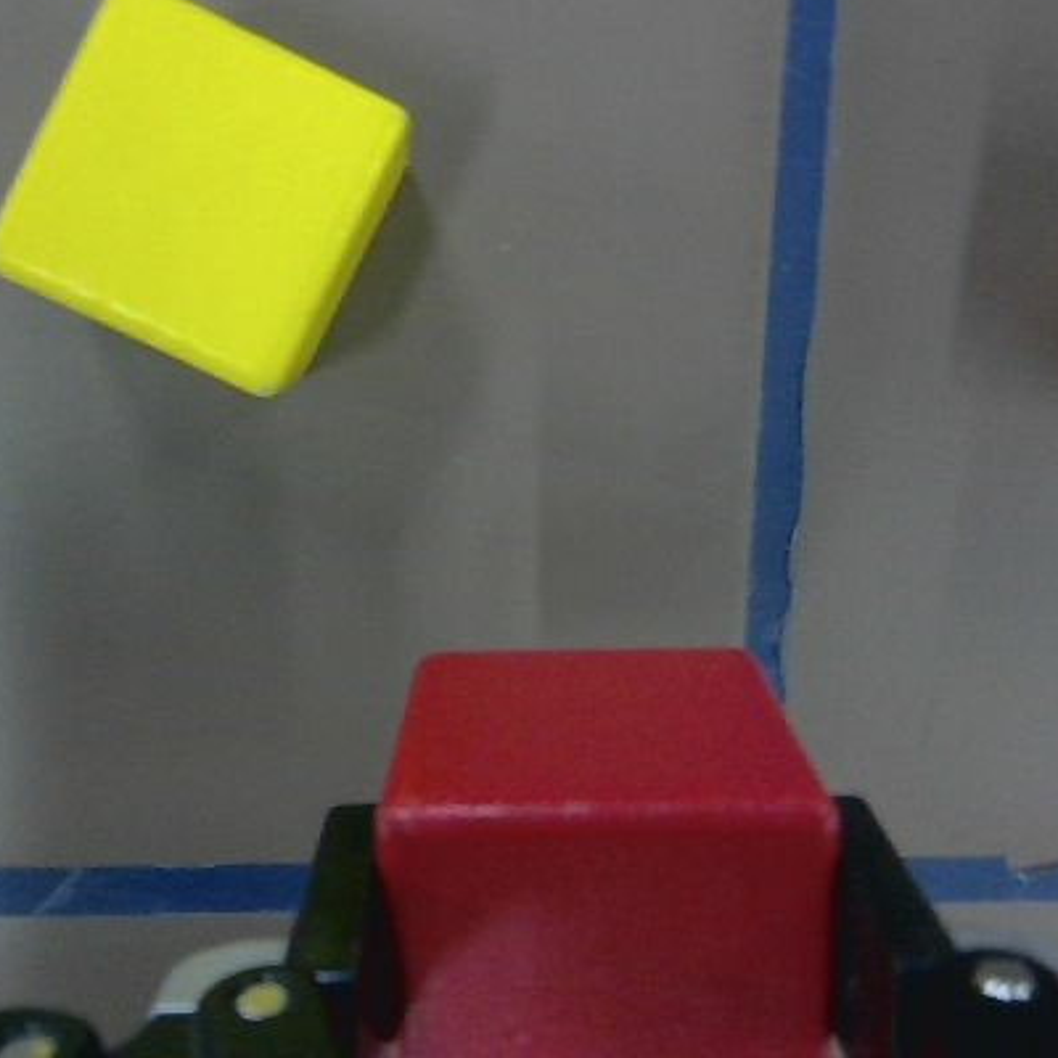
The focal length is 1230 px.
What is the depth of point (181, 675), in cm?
24.1
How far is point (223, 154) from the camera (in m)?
0.186
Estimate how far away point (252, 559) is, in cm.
24.1
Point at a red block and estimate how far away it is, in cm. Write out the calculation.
Position in the image: (609, 821)
Endpoints: (379, 854), (834, 854)
Span in the image = 834 - 379 = 455 px
True span ≈ 4.9 cm
Distance from the camera = focal length · true span / span in the image = 1230 · 4.9 / 455 = 13.2 cm
